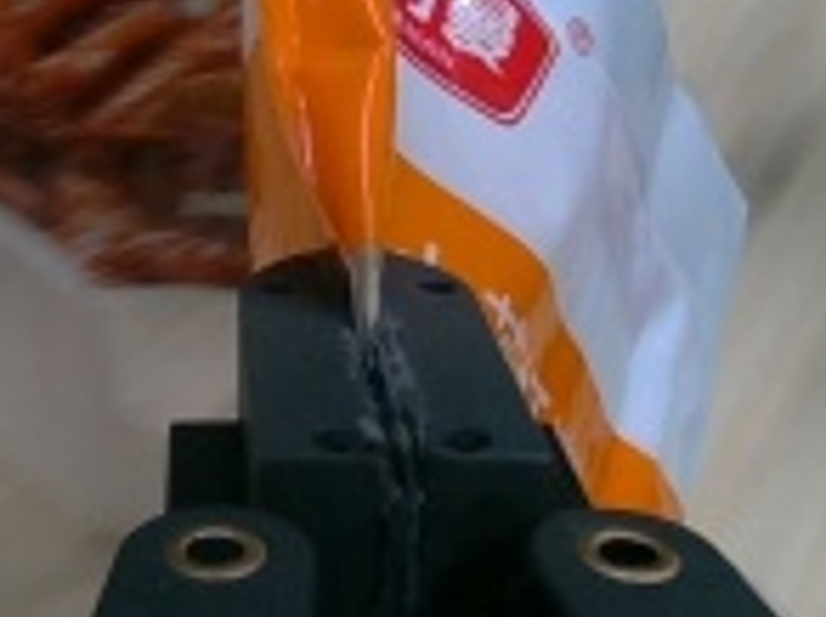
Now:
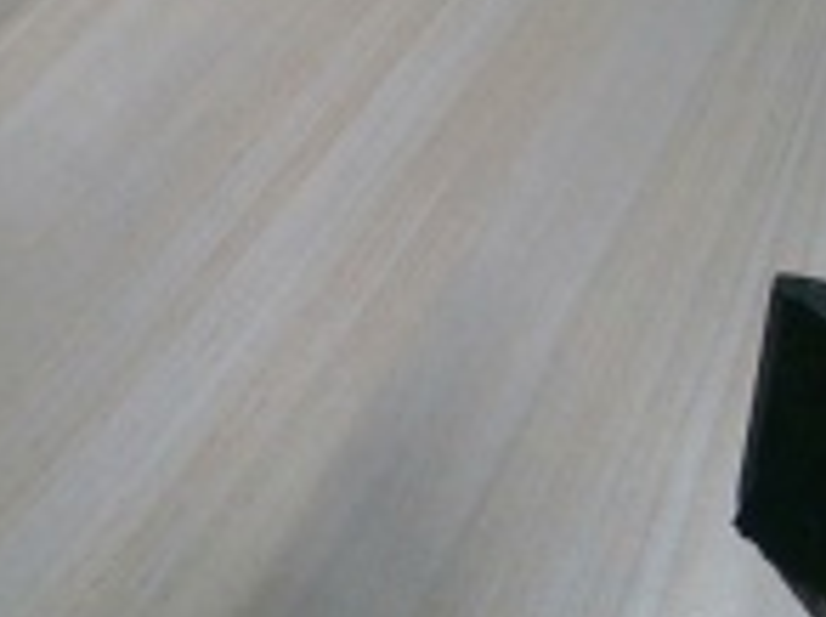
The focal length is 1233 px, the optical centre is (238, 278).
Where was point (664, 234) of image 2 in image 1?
[814, 606]
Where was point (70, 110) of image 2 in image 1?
hidden
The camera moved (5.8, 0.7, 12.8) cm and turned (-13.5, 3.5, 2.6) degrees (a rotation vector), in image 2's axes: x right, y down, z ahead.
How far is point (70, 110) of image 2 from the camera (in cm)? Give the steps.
Same point in image 1: hidden, so can't triangulate
Depth ≈ 17.4 cm
